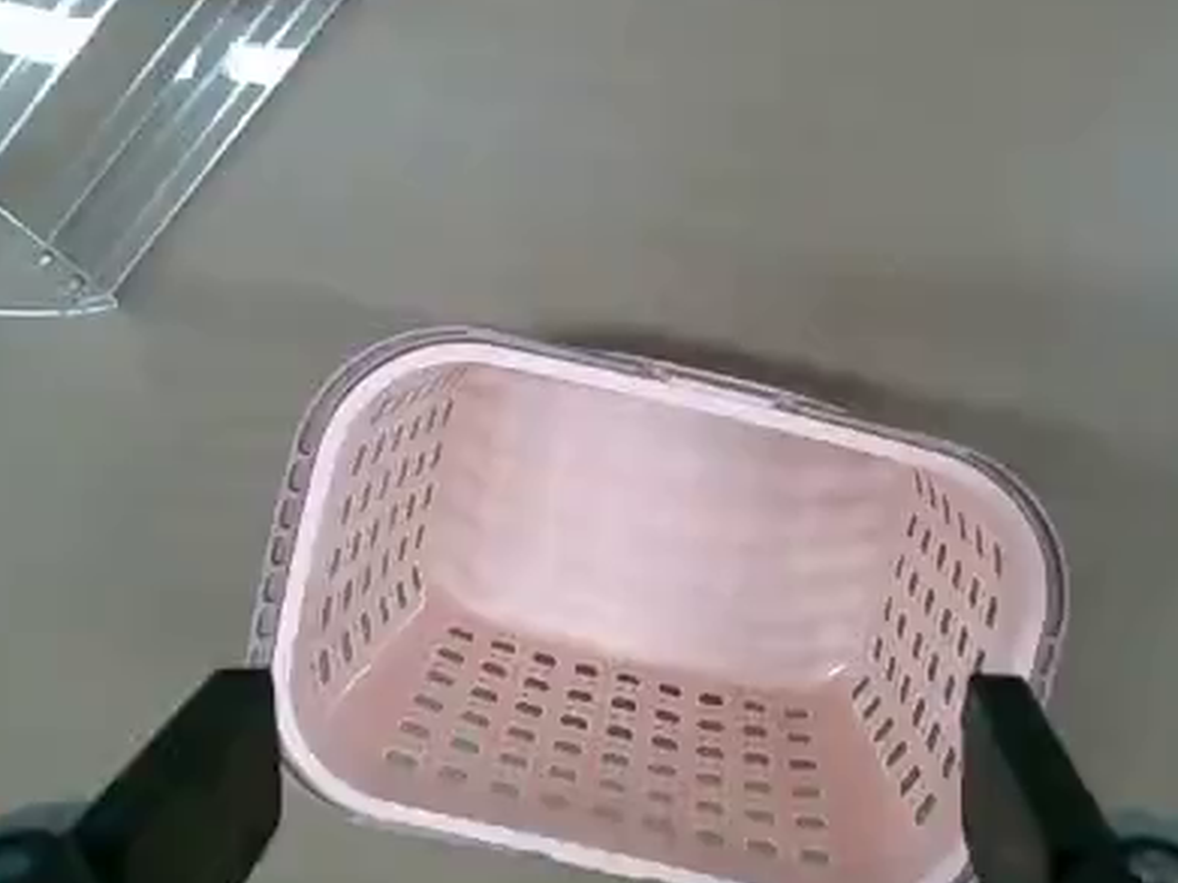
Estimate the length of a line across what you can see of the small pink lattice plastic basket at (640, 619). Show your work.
Actual span ≈ 19.2 cm
Edges: (603, 869), (713, 378)
Span in pixels = √((713 − 603)² + (869 − 378)²) = 503 px
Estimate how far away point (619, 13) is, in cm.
59.2
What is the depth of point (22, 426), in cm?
61.3
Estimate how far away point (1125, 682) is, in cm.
62.6
